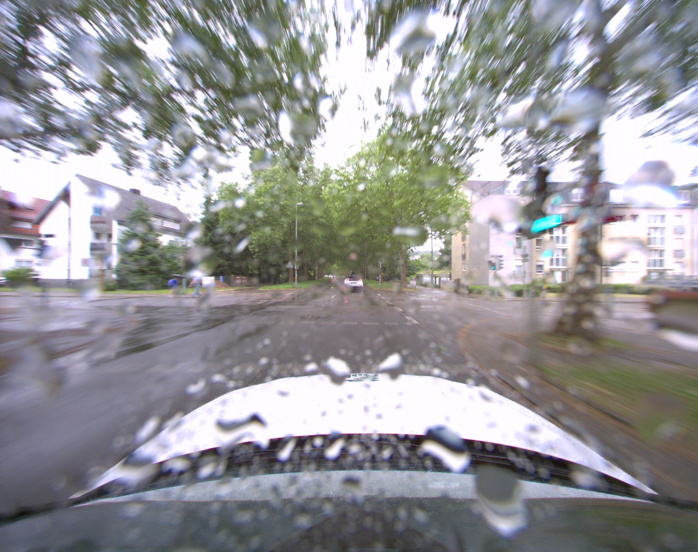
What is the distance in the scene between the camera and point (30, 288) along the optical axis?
26.9 meters

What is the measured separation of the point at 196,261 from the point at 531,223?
37.8 m

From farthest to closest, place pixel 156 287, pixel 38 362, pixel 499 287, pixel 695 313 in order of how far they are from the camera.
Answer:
pixel 156 287, pixel 499 287, pixel 695 313, pixel 38 362

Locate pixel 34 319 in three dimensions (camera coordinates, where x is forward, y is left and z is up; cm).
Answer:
(879, 1073, -150)

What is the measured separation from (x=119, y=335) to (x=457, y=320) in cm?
1035

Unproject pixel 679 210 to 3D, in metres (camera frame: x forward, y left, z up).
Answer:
(30.30, -37.71, 7.36)

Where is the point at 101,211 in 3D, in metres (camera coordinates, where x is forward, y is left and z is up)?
(29.31, 28.33, 6.92)

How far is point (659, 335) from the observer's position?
6.83m

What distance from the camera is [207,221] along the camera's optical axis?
35.7 meters

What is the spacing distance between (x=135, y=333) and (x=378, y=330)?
6621mm

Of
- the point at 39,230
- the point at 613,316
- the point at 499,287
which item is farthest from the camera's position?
the point at 39,230

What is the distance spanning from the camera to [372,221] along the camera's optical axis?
34019 mm

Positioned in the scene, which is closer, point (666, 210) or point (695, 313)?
point (695, 313)

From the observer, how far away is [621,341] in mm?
5974

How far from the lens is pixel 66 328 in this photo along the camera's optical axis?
7.23 m

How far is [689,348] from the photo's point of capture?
5492mm

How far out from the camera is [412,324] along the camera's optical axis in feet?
27.2

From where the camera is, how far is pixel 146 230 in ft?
90.6

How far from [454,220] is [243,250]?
35.9 m

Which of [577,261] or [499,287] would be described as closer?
[499,287]

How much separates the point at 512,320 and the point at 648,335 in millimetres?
3362

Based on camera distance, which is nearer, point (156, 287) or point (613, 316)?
point (613, 316)

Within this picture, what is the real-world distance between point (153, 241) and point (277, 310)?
2580 cm
